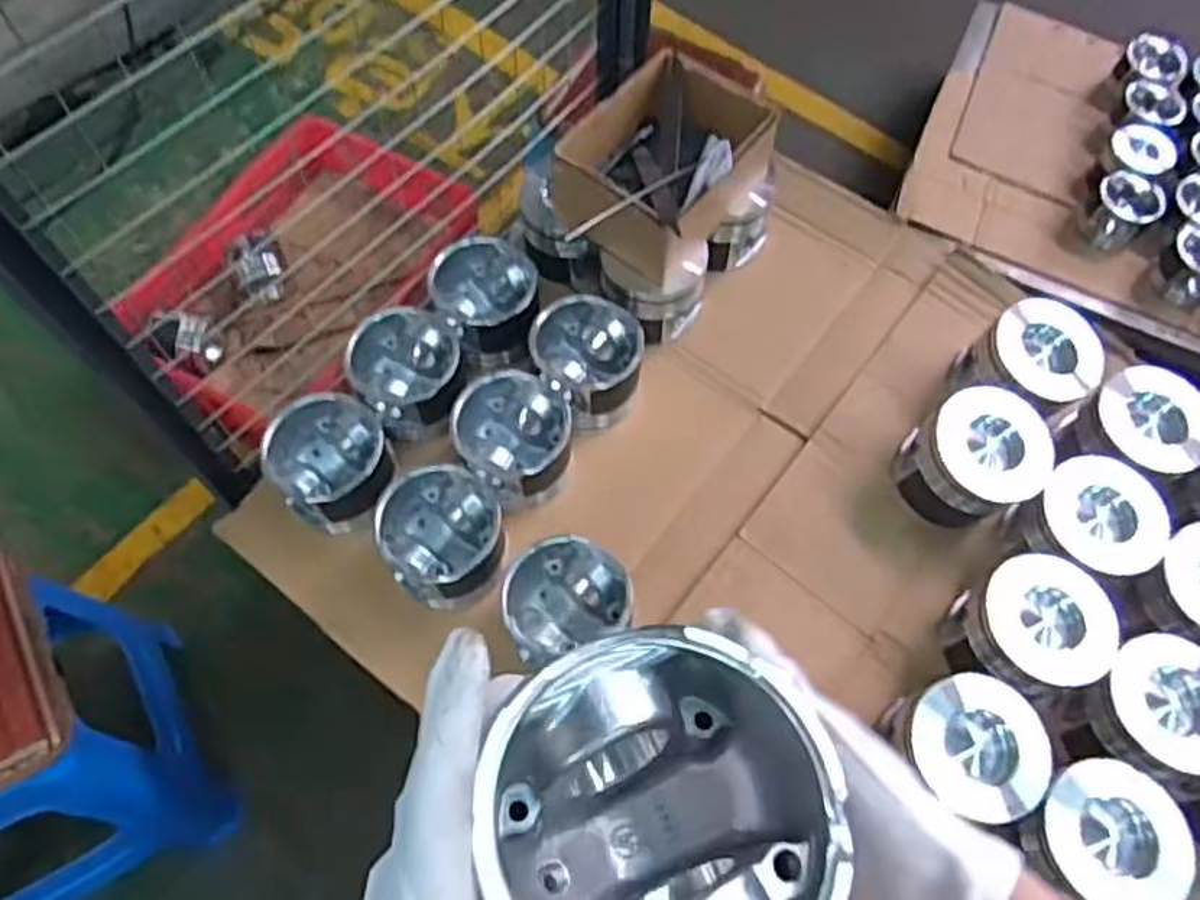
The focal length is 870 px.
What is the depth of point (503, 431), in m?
0.827
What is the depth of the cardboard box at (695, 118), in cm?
91.0
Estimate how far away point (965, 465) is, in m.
0.810
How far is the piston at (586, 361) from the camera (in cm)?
91.2
